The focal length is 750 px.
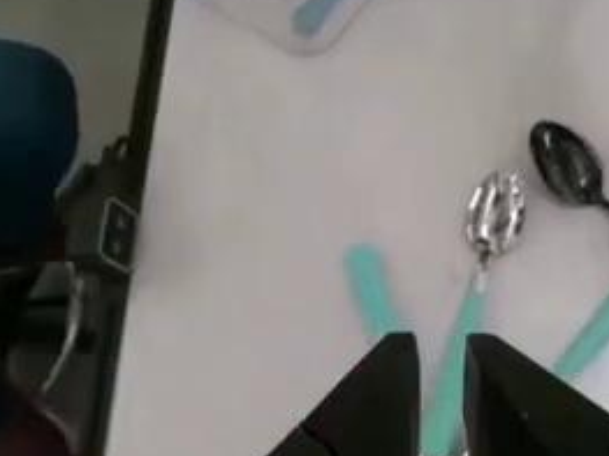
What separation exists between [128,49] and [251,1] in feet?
0.347

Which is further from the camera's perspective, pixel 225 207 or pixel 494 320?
pixel 225 207

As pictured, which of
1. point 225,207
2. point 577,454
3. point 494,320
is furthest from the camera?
point 225,207

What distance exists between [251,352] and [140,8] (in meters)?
0.303

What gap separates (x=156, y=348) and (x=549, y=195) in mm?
292

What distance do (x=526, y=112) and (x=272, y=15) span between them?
213mm

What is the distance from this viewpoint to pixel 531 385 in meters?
0.084

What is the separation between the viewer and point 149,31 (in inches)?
24.13

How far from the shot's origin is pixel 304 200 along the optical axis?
1.771 feet

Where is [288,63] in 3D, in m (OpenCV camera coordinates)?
(-0.011, -0.126, 0.577)

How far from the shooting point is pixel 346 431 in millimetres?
72

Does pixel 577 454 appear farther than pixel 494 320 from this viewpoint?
No

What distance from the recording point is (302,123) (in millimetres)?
559

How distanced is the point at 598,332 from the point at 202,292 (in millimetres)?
269

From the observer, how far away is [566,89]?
52.7 centimetres

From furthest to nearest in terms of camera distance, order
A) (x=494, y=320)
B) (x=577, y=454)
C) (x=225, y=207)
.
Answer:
(x=225, y=207) > (x=494, y=320) > (x=577, y=454)

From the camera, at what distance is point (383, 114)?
21.61 inches

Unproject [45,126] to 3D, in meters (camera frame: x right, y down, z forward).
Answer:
(-0.287, -0.113, 0.862)

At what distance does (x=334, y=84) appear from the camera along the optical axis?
0.565m

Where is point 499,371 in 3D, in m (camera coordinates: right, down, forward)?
(0.023, 0.017, 0.088)

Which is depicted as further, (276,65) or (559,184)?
(276,65)

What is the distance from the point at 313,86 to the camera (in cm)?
56.7

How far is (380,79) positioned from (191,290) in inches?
8.17
